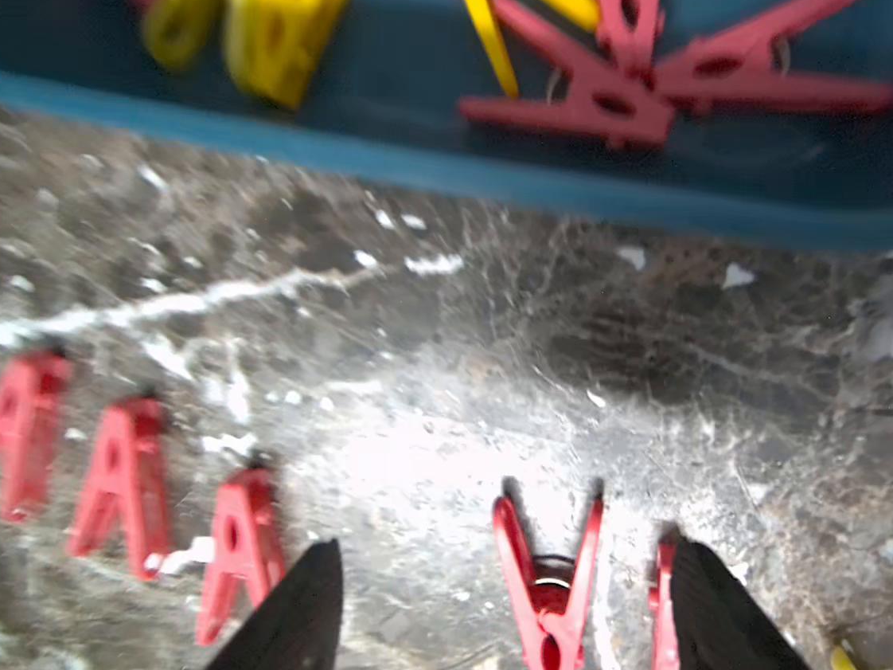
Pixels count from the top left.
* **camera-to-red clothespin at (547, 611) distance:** 6.0 inches.
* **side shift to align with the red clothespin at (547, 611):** Right by 0.5 inches.
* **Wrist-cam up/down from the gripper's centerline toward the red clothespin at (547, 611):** Down.
